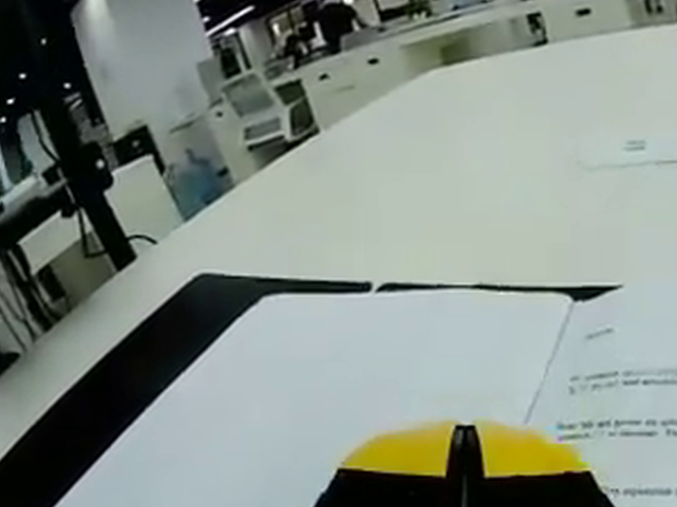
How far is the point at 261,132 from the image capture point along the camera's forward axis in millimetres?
3195

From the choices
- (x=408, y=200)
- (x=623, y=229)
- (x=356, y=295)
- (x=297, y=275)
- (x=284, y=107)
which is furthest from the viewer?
(x=284, y=107)

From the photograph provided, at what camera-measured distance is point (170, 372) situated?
25.3cm

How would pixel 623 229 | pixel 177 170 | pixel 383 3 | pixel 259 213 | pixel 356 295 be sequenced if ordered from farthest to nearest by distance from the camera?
pixel 383 3 → pixel 177 170 → pixel 259 213 → pixel 356 295 → pixel 623 229

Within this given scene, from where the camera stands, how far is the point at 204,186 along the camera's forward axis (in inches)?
149.51

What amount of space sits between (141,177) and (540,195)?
1920mm

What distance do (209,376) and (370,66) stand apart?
242.8 cm

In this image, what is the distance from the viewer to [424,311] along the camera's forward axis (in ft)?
0.645

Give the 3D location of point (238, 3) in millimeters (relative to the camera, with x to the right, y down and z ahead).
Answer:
(-1371, -2981, 5236)

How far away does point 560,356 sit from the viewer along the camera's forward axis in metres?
0.135

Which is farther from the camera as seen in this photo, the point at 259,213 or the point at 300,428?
the point at 259,213

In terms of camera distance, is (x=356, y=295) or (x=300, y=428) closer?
(x=300, y=428)

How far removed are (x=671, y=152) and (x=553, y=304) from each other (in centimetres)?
16.2

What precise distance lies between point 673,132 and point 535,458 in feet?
0.913

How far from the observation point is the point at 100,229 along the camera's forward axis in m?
0.545

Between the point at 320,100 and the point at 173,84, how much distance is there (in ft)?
7.489

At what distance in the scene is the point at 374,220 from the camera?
12.66 inches

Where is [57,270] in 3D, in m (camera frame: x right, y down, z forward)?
(-1.173, 0.088, 1.730)

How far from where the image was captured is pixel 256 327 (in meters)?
0.256

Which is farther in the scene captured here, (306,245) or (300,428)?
(306,245)

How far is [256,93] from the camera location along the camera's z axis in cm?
308.7

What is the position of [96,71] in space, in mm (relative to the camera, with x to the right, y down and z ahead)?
(-2571, -1731, 4185)

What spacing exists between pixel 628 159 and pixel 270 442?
0.828 ft
